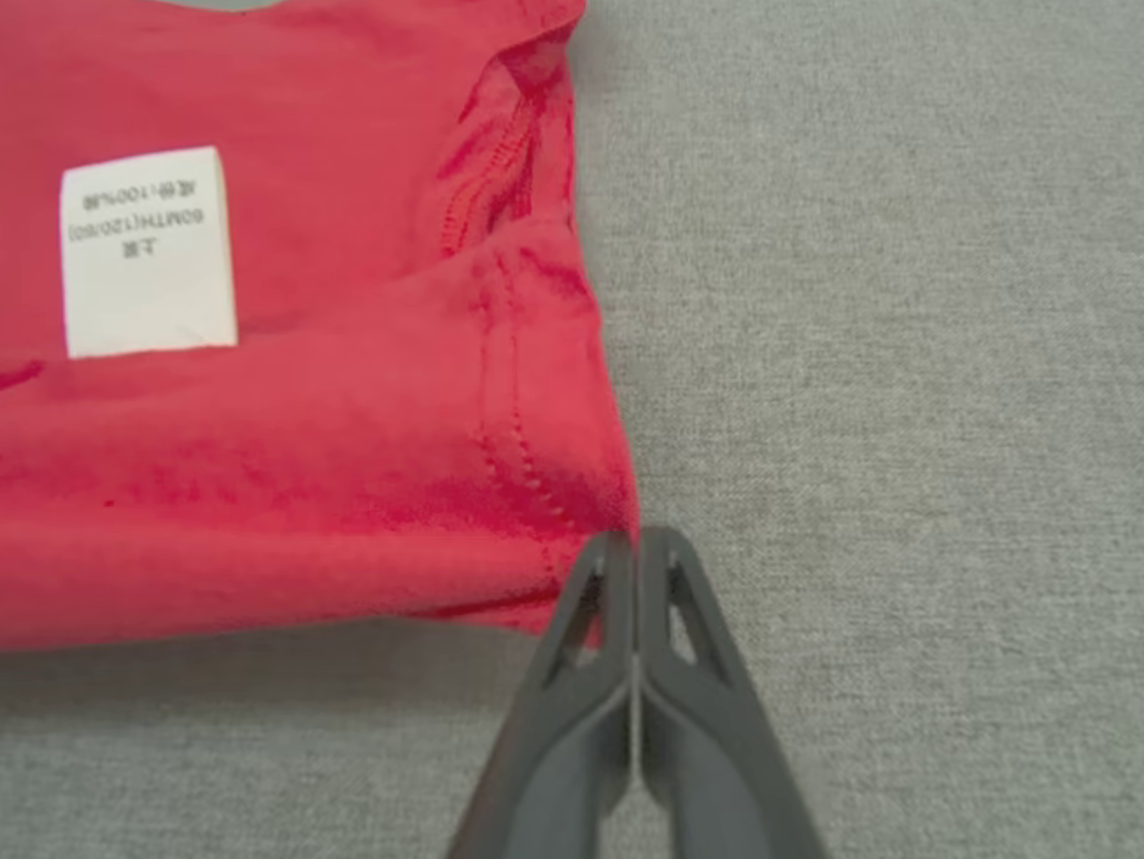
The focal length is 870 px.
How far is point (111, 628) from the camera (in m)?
0.127
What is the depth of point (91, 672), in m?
0.148
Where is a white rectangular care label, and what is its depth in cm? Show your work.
Location: (149, 307)
Edge pixels: (62, 259), (228, 245)
Size in pixels = √((228 − 62)² + (259 − 245)²) = 167 px
Physical size ≈ 3.7 cm
Depth = focal length × physical size ÷ size in pixels = 870 × 3.7 ÷ 167 = 19.3 cm
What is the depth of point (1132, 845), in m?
0.124
